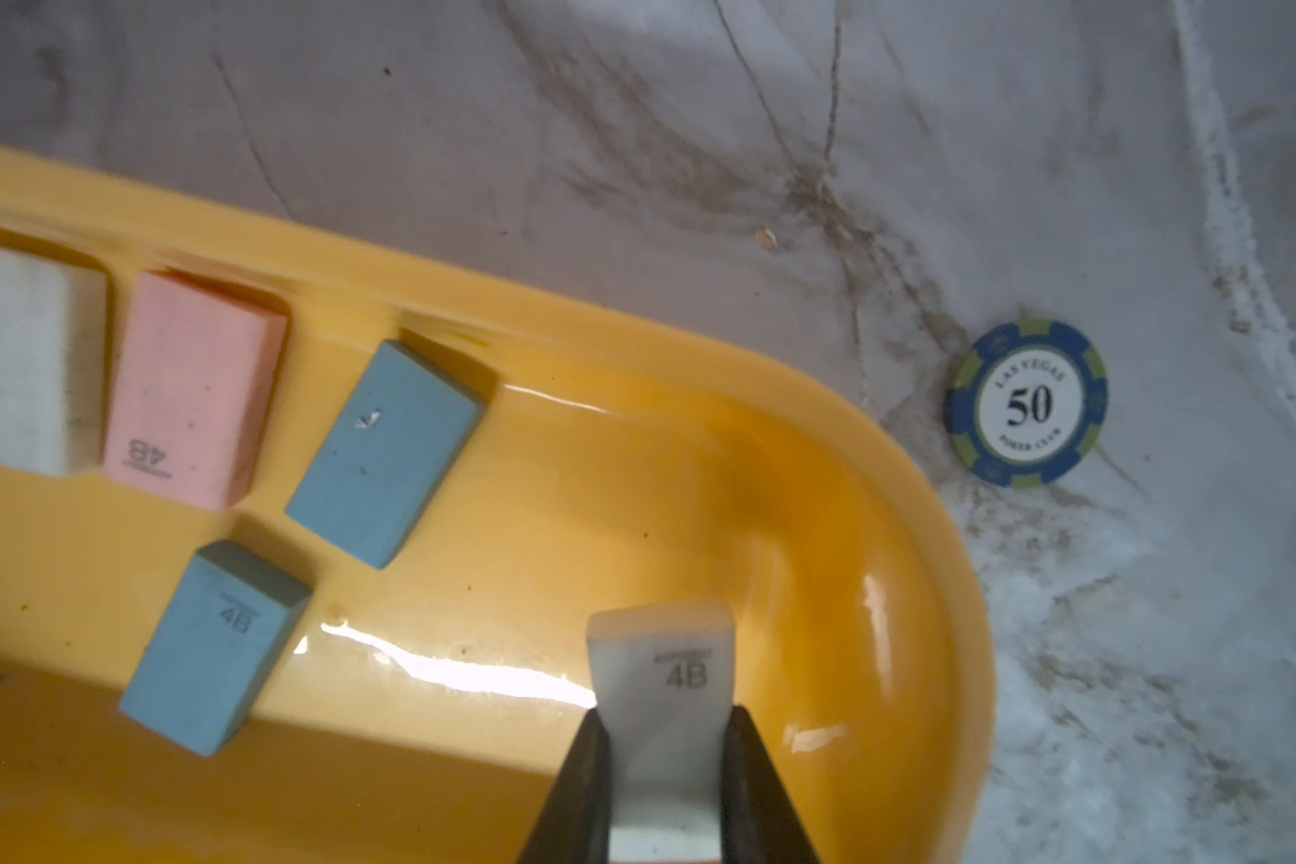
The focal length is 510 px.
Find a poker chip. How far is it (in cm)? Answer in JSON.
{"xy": [1027, 403], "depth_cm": 12.6}
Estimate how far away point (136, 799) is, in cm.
13.5
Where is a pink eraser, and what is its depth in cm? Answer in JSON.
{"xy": [192, 390], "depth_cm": 10.7}
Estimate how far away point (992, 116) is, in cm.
11.6
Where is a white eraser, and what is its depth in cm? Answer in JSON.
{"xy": [660, 669], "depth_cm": 8.6}
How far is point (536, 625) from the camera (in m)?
0.130
